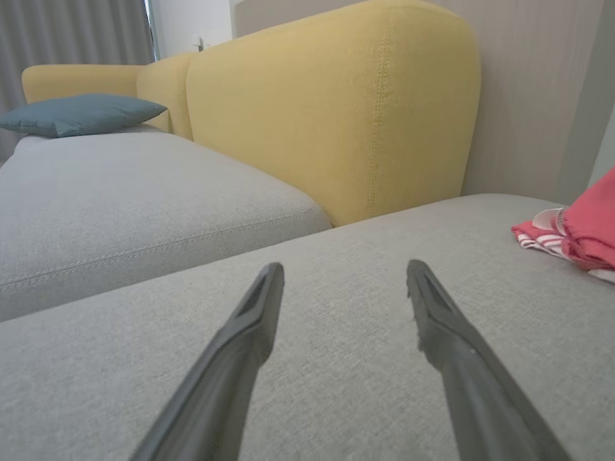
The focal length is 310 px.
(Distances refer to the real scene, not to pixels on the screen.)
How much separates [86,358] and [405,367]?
0.18 m

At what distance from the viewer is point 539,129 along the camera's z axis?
56.2cm

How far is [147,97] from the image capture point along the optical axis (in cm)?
199.3

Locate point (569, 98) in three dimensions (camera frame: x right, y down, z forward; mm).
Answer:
(471, -242, 512)

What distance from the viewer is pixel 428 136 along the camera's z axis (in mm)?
551

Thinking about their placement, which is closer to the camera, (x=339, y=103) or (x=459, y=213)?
(x=459, y=213)

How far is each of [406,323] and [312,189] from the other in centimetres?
50.5

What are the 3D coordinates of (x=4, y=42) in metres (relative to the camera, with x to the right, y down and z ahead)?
(-2.349, -1.462, 2.583)

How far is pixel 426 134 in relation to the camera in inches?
21.47

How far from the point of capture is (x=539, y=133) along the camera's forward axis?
563 mm

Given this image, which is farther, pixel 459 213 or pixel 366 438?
pixel 459 213

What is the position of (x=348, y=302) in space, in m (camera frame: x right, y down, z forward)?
(0.029, 0.051, 0.218)

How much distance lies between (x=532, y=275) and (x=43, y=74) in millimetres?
2850

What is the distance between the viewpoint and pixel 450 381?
68 mm

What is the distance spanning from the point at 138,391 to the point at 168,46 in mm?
3051

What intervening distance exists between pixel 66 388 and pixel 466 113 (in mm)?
687

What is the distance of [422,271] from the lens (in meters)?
0.09

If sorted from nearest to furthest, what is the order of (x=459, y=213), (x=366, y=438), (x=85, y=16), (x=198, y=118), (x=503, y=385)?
(x=503, y=385)
(x=366, y=438)
(x=459, y=213)
(x=198, y=118)
(x=85, y=16)

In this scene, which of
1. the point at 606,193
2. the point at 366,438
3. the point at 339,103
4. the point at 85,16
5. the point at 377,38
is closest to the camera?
the point at 366,438

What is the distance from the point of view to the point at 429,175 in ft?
1.93

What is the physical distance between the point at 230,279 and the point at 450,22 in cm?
56.8

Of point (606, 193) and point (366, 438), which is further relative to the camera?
point (606, 193)

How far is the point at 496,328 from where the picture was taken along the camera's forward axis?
0.600 feet
